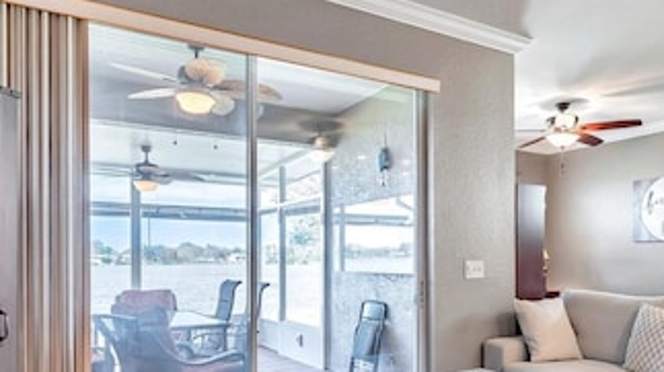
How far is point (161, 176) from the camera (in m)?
2.85
